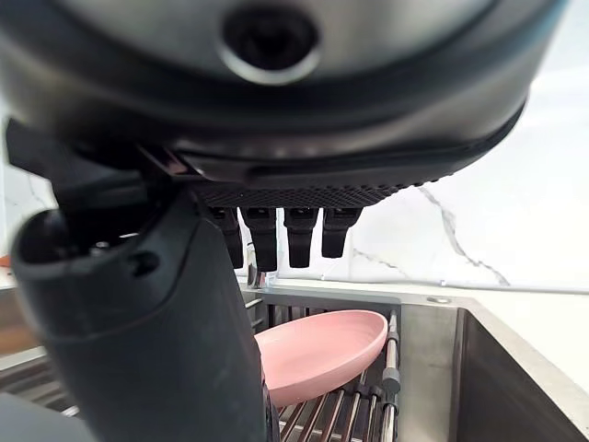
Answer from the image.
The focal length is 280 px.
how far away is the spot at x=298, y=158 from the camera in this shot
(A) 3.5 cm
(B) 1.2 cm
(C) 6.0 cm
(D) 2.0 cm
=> C
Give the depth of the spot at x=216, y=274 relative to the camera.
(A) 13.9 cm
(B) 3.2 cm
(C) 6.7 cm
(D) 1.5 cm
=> C
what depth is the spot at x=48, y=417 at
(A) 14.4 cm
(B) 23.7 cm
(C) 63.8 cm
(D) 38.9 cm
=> A
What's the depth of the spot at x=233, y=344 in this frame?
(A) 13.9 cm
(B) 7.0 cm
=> B
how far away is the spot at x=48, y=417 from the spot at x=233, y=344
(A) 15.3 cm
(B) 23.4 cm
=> A
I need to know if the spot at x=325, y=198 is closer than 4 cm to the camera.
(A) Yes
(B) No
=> B
